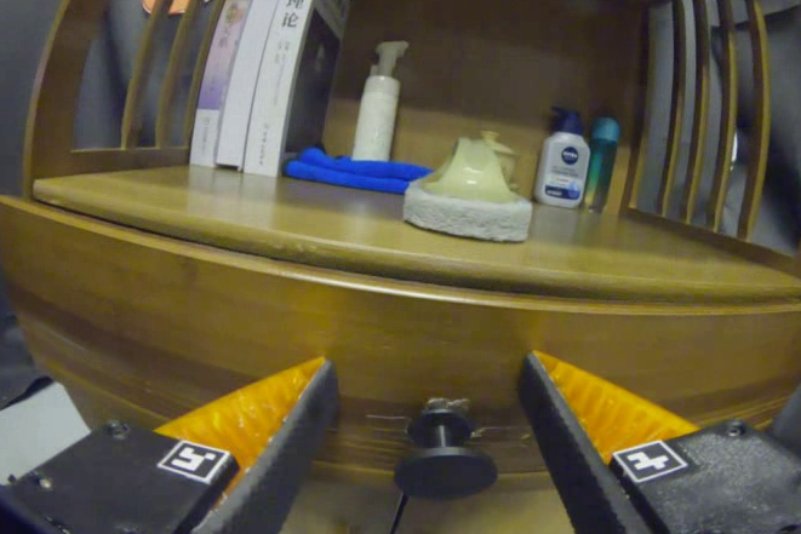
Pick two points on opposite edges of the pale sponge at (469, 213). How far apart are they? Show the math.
True size ≈ 6.7 cm
Edges: (403, 203), (530, 223)
Size in pixels = sqrt((530 - 403)^2 + (223 - 203)^2) = 129 px
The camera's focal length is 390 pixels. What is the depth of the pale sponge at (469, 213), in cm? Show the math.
Depth = focal length * true size / size in pixels = 390 * 6.7 / 129 = 20.3 cm
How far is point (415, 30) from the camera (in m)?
0.464
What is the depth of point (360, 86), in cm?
47.4
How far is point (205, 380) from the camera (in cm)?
13.5
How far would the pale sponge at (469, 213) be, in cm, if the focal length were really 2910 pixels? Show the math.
Depth = focal length * true size / size in pixels = 2910 * 6.7 / 129 = 151.1 cm
